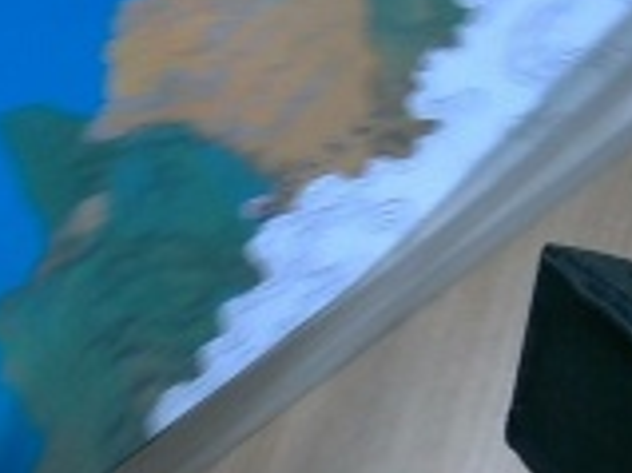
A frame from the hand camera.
Query: Could you tell me how far apart point (435, 455) and point (407, 439) really are in centimeters? Format: JSON
Result: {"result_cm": 0.5}
Query: For this image, determine the depth of point (630, 200). Report lengths in centimeters. Format: JSON
Result: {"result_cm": 19.0}
Query: I want to know how far point (387, 371) is from point (582, 204). Report lengths in centimeters. Format: JSON
Result: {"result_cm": 5.7}
Query: Determine whether point (439, 351) is located at a distance greater than 40 centimeters from the camera. Format: JSON
Result: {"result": false}
Query: Could you estimate how far point (407, 439) is from the camera in centimeters? Format: JSON
Result: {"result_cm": 15.2}
Query: Depth reading at point (323, 439) in centimeters? Format: JSON
Result: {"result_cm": 14.9}
Query: Need depth of point (387, 371) from the camera. Report lengths in centimeters. Format: JSON
Result: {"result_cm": 15.9}
